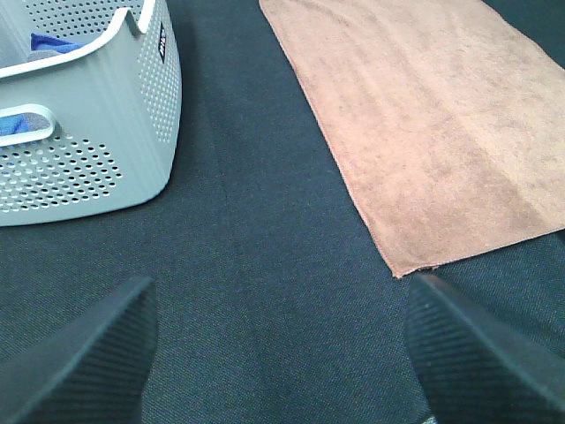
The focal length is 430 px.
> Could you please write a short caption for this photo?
A peach-coloured cloth lies flat beside a grey laundry basket on a dark surface.
> What's the front-to-back distance from the spot at pixel (242, 408) to the towel at (432, 123), relative to the camera? No need to be exact. Tell me briefly.
183 mm behind.
> which one is more distant the basket at (88, 132) or the spot at pixel (33, 367)
Tell me briefly.
Probably the basket at (88, 132).
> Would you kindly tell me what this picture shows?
The picture shows a light brown cloth spread out on a dark fabric-like surface, with a perforated grey plastic basket holding something blue at the upper left and blurry gripper fingers at the bottom.
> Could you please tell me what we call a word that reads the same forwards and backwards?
A palindrome
